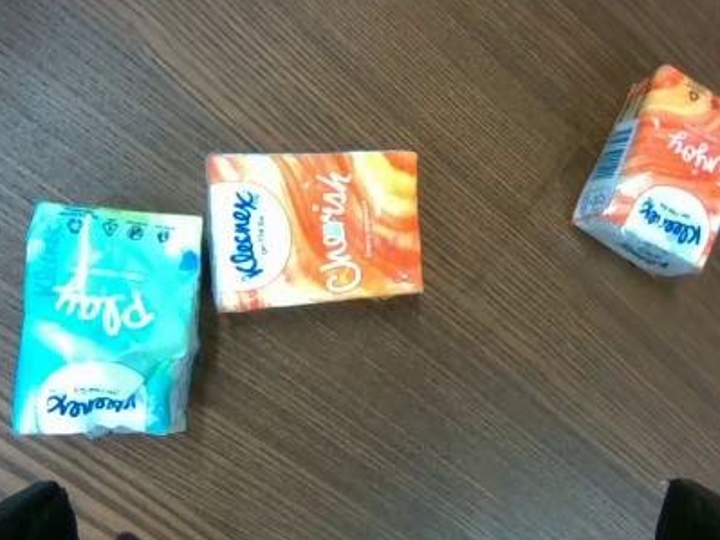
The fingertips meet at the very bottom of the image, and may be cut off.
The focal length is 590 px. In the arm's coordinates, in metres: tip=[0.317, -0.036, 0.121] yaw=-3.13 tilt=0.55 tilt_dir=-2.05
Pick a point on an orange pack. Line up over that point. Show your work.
Orange pack: pixel (316, 241)
Going straight down, the gripper lands at: (267, 401)
Gap right in the image ≈ 0.012 m
Gap up in the image ≈ 0.058 m
Image right, in the arm's axes = (cos(yaw), sin(yaw)) = (cos(-3.13), sin(-3.13)) = (-1.000, -0.012)
Image up, in the arm's axes = (-sin(yaw), cos(yaw)) = (0.012, -1.000)
Move = gap right × image right + gap up × image up = 0.012 × (-1.000, -0.012) + 0.058 × (0.012, -1.000) = (-0.011, -0.058) m
Target = tip + move = (0.317, -0.036) + (-0.011, -0.058) = (0.306, -0.094) m
Distance to move = √((-0.011)² + (-0.058)²) = 0.059 m
Lined up before moving (within 0.02 m)? 0.059 ≥ 0.02, so no
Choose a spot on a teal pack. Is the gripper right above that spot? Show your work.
Teal pack: pixel (110, 259)
Going straight down, the gripper lands at: (267, 401)
Gap right in the image ≈ -0.051 m
Gap up in the image ≈ 0.049 m
Image right, in the arm's axes = (cos(yaw), sin(yaw)) = (cos(-3.13), sin(-3.13)) = (-1.000, -0.012)
Image up, in the arm's axes = (-sin(yaw), cos(yaw)) = (0.012, -1.000)
Move = gap right × image right + gap up × image up = -0.051 × (-1.000, -0.012) + 0.049 × (0.012, -1.000) = (0.052, -0.048) m
Target = tip + move = (0.317, -0.036) + (0.052, -0.048) = (0.369, -0.084) m
Distance to move = √(0.052² + (-0.048)²) = 0.071 m
Lined up (within 0.02 m)? 0.071 ≥ 0.02, so no
